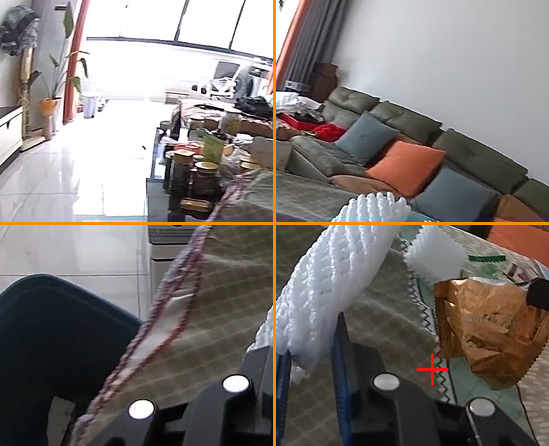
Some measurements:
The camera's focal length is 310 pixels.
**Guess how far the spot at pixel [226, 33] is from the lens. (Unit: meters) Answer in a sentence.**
The camera is separated from the spot at pixel [226, 33] by 4.23 metres.

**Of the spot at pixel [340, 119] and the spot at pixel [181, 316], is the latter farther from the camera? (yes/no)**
no

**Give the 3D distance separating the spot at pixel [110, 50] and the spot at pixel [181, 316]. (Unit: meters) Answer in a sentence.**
From the spot at pixel [110, 50] to the spot at pixel [181, 316] it is 4.93 metres.

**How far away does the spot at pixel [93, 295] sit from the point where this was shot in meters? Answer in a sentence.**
The depth of the spot at pixel [93, 295] is 0.27 metres.

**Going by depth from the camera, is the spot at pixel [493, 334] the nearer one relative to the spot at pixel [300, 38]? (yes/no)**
yes

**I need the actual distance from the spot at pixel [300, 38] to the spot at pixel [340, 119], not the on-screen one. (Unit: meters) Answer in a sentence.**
Between the spot at pixel [300, 38] and the spot at pixel [340, 119], the distance is 1.44 metres.

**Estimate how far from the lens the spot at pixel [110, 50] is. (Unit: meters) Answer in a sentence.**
The distance from the camera to the spot at pixel [110, 50] is 3.63 metres.

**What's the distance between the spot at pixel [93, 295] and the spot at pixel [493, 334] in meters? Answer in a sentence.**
The 3D distance between the spot at pixel [93, 295] and the spot at pixel [493, 334] comes to 0.34 metres.

